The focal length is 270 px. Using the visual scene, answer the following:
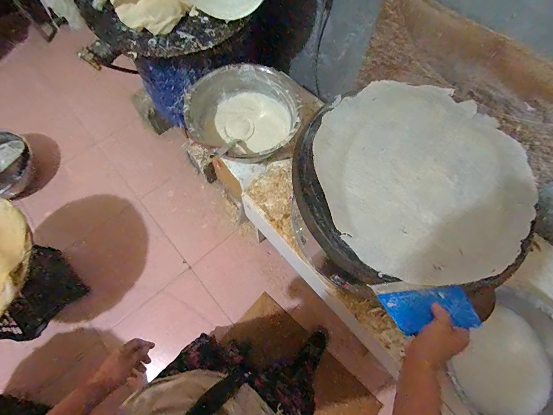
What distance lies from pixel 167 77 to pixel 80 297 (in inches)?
46.09

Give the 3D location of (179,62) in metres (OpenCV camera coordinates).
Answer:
(-0.354, -0.532, 0.991)

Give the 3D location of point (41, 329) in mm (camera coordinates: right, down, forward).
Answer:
(-1094, 567, 1260)

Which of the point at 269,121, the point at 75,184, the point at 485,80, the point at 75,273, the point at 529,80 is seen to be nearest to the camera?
the point at 529,80

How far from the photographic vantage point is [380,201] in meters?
0.59

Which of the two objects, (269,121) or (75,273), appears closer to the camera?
(269,121)

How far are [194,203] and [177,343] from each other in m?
0.74

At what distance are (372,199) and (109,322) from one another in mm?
1362

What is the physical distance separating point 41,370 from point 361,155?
157.9 cm

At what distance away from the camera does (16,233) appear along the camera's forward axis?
0.93 m

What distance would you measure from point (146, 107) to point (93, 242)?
0.81 metres

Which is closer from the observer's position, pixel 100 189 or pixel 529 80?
pixel 529 80

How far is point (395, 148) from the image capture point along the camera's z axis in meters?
0.64

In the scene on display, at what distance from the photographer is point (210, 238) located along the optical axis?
1.48 meters

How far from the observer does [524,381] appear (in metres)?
0.68

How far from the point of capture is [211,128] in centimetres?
100.9

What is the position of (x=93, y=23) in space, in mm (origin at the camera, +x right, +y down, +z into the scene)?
(-614, -619, 909)

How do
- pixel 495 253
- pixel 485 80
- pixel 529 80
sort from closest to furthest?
pixel 495 253
pixel 529 80
pixel 485 80

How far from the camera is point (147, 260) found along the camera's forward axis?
143.2cm

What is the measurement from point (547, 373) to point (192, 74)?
4.600 ft

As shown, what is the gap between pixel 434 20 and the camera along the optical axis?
0.74m

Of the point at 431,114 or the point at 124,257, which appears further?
the point at 124,257

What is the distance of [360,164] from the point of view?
62.0cm
